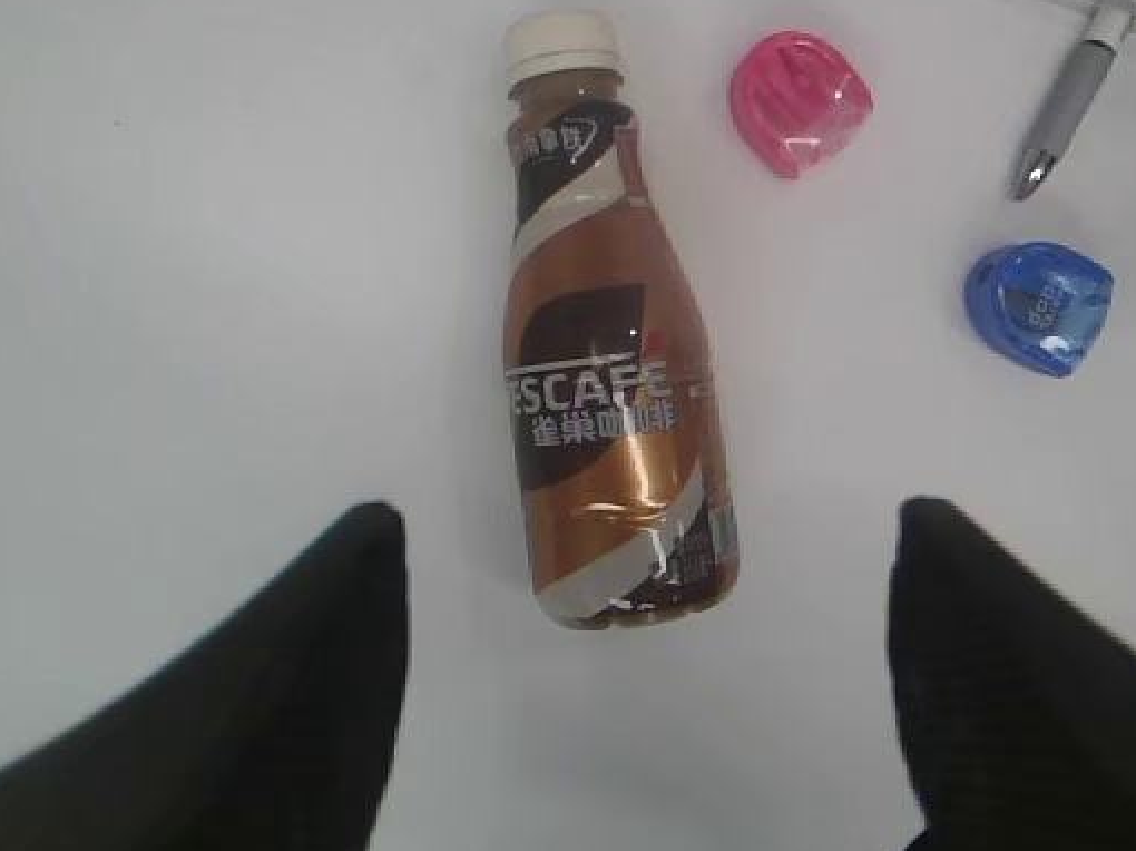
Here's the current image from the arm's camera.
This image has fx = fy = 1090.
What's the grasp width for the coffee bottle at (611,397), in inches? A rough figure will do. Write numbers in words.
Two inches

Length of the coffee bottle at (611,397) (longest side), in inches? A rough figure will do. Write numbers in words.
Six inches

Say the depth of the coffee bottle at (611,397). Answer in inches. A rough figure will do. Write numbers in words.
Eleven inches

